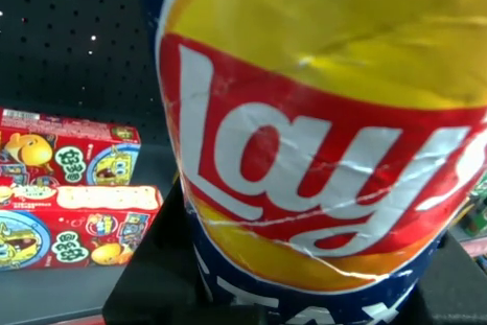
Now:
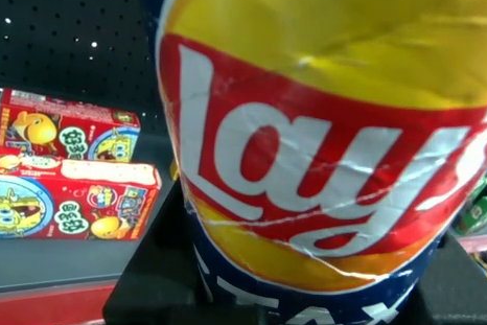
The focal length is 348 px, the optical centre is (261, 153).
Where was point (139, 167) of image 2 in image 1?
[140, 190]
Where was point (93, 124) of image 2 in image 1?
[91, 143]
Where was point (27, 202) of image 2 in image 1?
[22, 235]
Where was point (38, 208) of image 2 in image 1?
[33, 240]
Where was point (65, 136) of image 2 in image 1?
[61, 156]
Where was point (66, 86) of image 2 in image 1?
[62, 98]
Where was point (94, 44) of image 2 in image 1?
[90, 53]
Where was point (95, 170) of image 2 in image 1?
[94, 197]
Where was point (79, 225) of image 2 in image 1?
[79, 253]
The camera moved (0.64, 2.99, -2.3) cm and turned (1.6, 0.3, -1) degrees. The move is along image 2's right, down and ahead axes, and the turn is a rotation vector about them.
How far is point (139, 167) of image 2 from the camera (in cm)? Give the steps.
Same point in image 1: (140, 190)
Lens distortion: small
Corrected for the turn = (140, 190) rotated by (-1.6, -0.3, 1) degrees = (137, 198)
Parallax in y = 198 - 167 = 31 px
Pixels from centre = 198 - 153 = 45 px
Depth = (focal length * move down - pixels from centre * move ahead) / parallax = (348 * 2.99 - 45 * (-2.3)) / 31 = (1040.52 - (-103.5)) / 31 = 1144.02 / 31 = 36.9 cm
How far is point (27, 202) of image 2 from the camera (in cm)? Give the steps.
Same point in image 1: (22, 235)
Lens distortion: small
Corrected for the turn = (22, 235) rotated by (-1.6, -0.3, 1) degrees = (16, 241)
Parallax in y = 241 - 202 = 39 px
Pixels from centre = 241 - 153 = 88 px
Depth = (focal length * move down - pixels from centre * move ahead) / parallax = (348 * 2.99 - 88 * (-2.3)) / 39 = (1040.52 - (-202.4)) / 39 = 1242.92 / 39 = 31.9 cm
